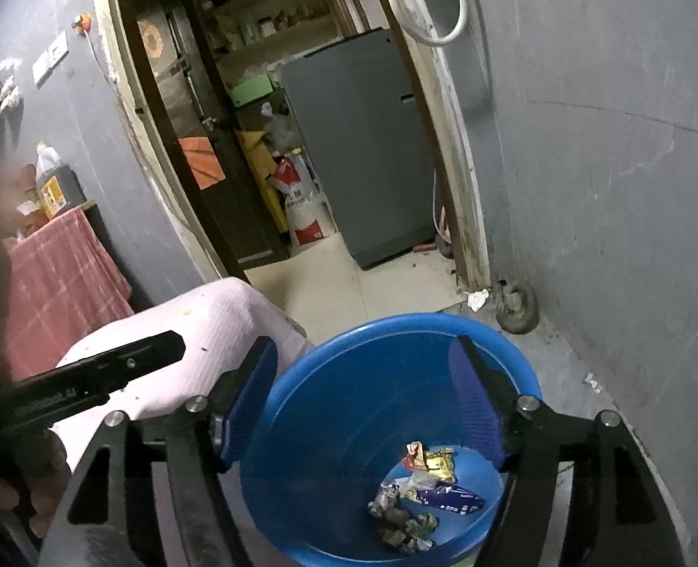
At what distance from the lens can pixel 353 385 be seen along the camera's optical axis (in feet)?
1.177

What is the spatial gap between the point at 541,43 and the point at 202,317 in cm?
65.7

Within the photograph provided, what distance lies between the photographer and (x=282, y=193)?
157.8 centimetres

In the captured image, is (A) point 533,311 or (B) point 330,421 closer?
(B) point 330,421

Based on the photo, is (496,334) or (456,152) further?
(456,152)

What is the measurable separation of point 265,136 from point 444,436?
1.617 metres

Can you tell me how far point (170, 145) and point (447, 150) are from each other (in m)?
0.732

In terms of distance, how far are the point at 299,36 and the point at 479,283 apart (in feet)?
5.772

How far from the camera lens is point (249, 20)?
1.296 m

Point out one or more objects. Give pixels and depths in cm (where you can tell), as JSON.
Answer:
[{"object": "doorway", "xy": [276, 124], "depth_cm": 146.0}, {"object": "blue plastic basin", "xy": [346, 426], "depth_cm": 36.8}, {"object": "red cloth", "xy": [57, 277]}]

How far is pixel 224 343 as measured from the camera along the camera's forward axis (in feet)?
0.952

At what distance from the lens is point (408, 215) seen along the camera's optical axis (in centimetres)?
114.1

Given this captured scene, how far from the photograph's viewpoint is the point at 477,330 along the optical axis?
0.269m

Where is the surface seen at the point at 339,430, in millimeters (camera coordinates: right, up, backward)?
(-14, -190, -362)

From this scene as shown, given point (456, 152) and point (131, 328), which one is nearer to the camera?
point (131, 328)

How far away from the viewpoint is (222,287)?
14.23 inches

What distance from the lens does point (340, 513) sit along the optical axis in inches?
12.47

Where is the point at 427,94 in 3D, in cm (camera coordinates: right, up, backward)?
(18.8, 45.2, -61.4)
